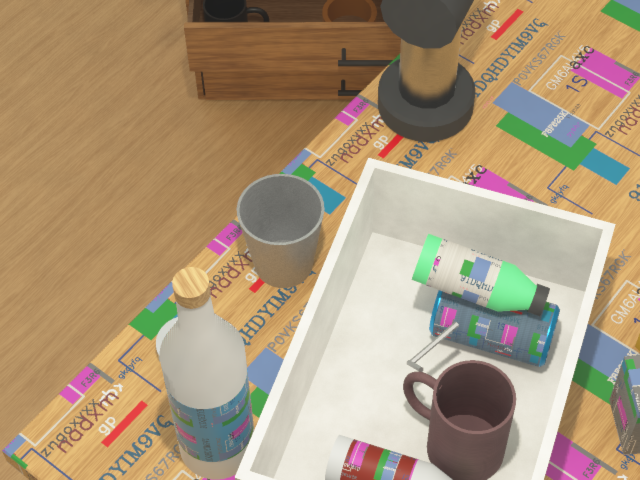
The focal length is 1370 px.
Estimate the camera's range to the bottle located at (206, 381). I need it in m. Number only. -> 1.19
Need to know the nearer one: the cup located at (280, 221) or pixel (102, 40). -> cup located at (280, 221)
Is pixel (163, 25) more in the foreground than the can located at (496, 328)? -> No
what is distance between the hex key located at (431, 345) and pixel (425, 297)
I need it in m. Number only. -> 0.13
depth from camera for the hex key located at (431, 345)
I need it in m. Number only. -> 1.33
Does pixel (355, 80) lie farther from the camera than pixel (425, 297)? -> Yes
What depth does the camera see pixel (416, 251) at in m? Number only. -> 1.49
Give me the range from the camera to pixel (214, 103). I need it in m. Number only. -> 2.62
